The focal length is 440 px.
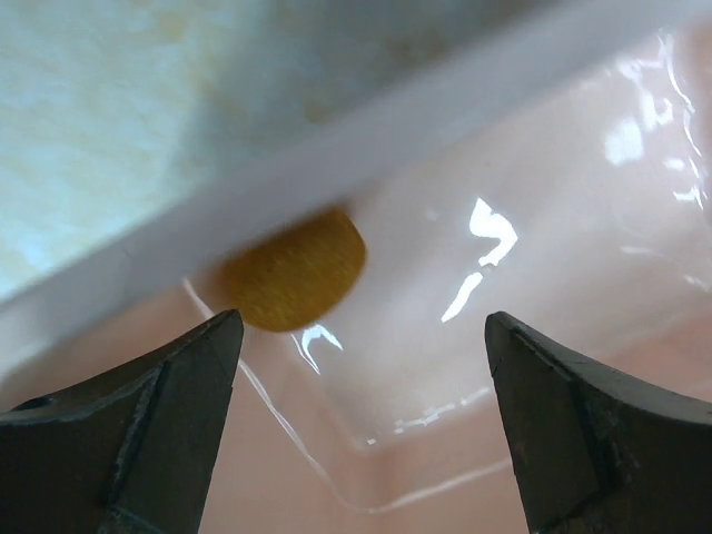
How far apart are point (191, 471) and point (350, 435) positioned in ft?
0.598

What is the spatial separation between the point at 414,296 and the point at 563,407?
0.497ft

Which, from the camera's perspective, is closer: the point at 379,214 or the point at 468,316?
the point at 379,214

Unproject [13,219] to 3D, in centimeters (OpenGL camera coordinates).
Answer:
(-18.2, 2.5, -22.4)

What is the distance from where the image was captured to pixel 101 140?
21.1cm

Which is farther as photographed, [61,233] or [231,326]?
[61,233]

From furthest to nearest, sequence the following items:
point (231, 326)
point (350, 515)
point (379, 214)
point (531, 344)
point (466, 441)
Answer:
point (350, 515)
point (466, 441)
point (379, 214)
point (231, 326)
point (531, 344)

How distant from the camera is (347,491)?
29.5cm

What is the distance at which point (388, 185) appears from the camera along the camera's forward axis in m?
0.218

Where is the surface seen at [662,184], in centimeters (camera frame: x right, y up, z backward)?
(15.5, 4.3, -22.2)

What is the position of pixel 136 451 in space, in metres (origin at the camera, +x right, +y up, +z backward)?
(-0.043, -0.035, -0.082)

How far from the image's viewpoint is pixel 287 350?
25.4 centimetres

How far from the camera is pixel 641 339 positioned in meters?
0.256

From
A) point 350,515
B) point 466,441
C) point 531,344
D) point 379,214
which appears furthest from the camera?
point 350,515

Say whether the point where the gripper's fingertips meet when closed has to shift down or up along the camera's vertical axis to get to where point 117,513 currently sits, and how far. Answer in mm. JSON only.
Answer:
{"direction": "down", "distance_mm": 25}

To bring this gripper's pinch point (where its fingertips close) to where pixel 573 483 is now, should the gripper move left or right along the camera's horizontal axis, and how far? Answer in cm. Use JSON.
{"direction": "right", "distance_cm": 4.2}

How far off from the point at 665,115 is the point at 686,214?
0.056 meters

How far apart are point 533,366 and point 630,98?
0.168m

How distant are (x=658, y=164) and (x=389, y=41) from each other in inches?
5.82

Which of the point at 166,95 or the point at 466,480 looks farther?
the point at 466,480

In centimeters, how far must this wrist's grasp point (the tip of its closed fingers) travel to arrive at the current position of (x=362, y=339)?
10.6

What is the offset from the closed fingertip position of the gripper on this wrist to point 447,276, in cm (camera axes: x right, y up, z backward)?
(4.6, 1.4, -8.8)

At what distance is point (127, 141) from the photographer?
0.692 ft

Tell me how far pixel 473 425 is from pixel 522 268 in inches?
4.30

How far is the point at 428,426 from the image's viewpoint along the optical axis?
27.6 cm

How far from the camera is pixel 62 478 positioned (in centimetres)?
6.3

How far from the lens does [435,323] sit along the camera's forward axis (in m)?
0.249
